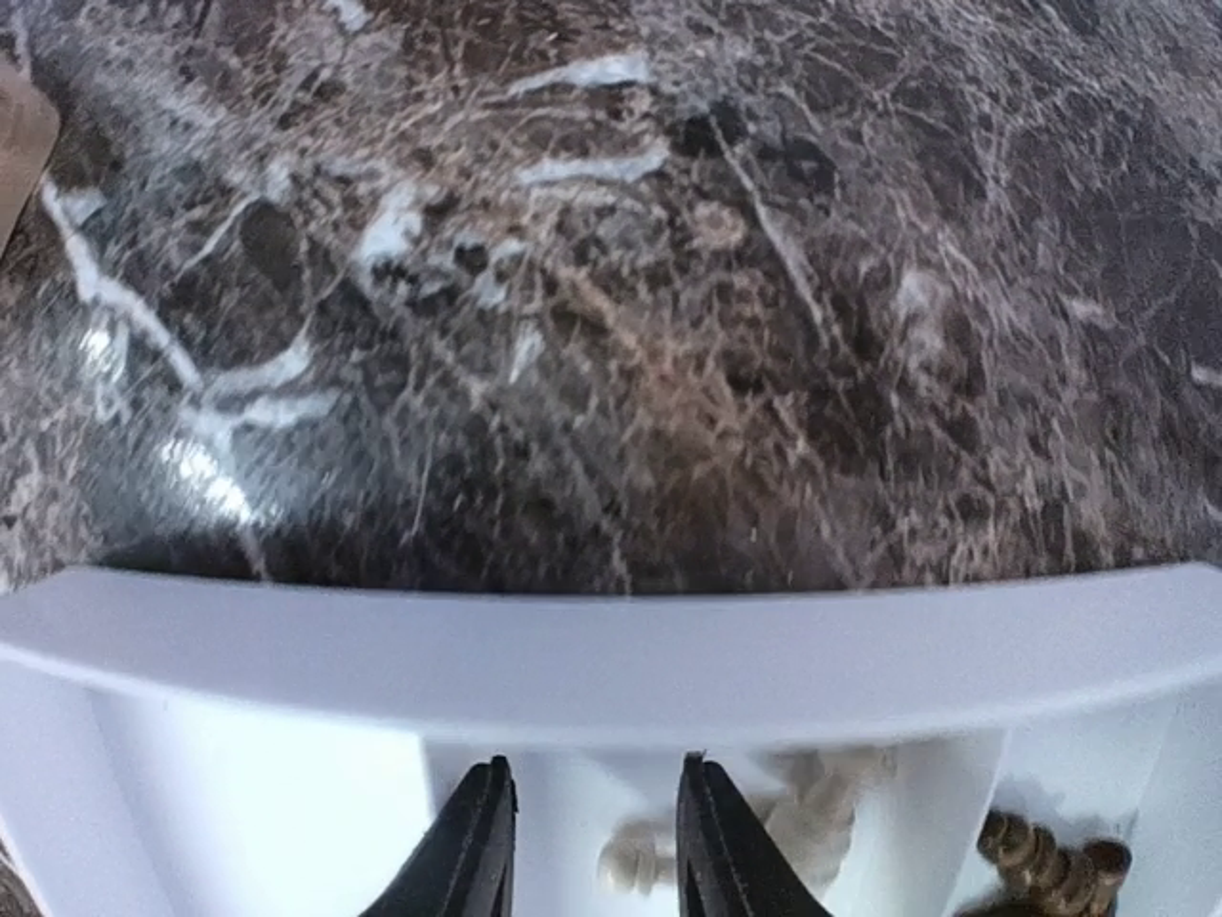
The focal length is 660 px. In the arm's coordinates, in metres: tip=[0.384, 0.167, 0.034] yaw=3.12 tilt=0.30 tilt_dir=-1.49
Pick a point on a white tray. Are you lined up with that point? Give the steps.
White tray: pixel (222, 749)
Where the gripper would land: (598, 736)
Error right in the image ~ -0.081 m
Error up in the image ~ -0.013 m
Image right, in the arm's axes = (cos(yaw), sin(yaw)) = (cos(3.12), sin(3.12)) = (-1.000, 0.022)
Image up, in the arm's axes = (-sin(yaw), cos(yaw)) = (-0.022, -1.000)
Move = error right * image right + error up * image up = -0.081 * (-1.000, 0.022) + (-0.013) * (-0.022, -1.000) = (0.081, 0.011) m
Target = tip + move = (0.384, 0.167) + (0.081, 0.011) = (0.465, 0.178) m
Distance to move = sqrt(0.081**2 + 0.011**2) = 0.082 m
Lined up (within 0.02 m)? 0.082 >= 0.02, so no
